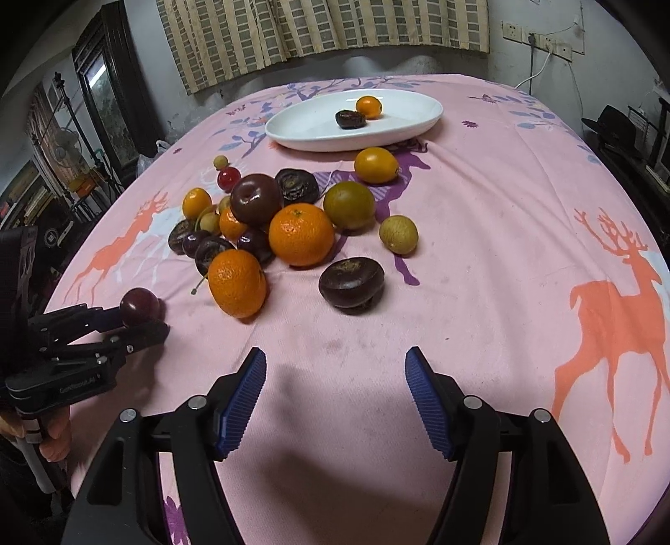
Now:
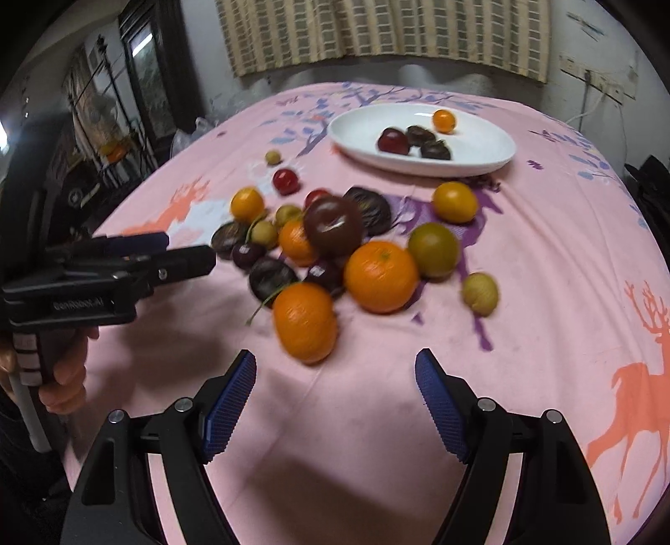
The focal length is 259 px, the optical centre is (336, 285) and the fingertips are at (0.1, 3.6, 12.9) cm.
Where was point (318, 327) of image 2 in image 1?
[242, 281]
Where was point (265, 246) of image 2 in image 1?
[211, 233]
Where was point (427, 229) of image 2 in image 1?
[339, 187]
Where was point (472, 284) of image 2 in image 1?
[386, 226]
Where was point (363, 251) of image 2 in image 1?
[280, 214]
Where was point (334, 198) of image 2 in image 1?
[254, 177]
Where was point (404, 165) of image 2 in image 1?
[331, 143]
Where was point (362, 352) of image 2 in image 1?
[290, 303]
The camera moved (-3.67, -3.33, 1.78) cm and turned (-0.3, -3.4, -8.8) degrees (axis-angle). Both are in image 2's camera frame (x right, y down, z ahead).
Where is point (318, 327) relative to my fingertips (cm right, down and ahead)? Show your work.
In image 1: (242, 281)
Lens distortion: small
Without the rotation = (242, 281) rotated by (0.3, 3.4, 8.8) degrees = (261, 267)
Disparity in y = 267 - 327 = -60 px
Pixels from centre = 267 - 285 = -18 px
Depth = (focal length * move down - pixels from centre * move ahead) / disparity = (259 * (-3.33) - (-18) * 1.78) / (-60) = (-862.47 - (-32.04)) / (-60) = -830.43 / (-60) = 13.8 cm
Right of the camera = (x - centre x) * depth / focal length = (318 - 336) * 13.8 / 259 = -1.0 cm
Down from the camera = (y - centre y) * depth / focal length = (327 - 285) * 13.8 / 259 = 2.2 cm
Offset = (right, down, depth) - fingertips = (-1.0, 2.2, 13.8) - (0.1, 3.6, 12.9) = (-1.1, -1.4, 0.9) cm
Between the fingers? maybe
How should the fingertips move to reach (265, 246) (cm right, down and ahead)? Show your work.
In image 1: (211, 233)
Lens distortion: too large to triangulate
Depth ~ 20.4 cm
Right of the camera ~ -5.8 cm
Down from the camera ~ -3.2 cm
Offset = (right, down, depth) - fingertips = (-5.8, -3.2, 20.4) - (0.1, 3.6, 12.9) = (-5.9, -6.8, 7.5) cm
Between the fingers? no
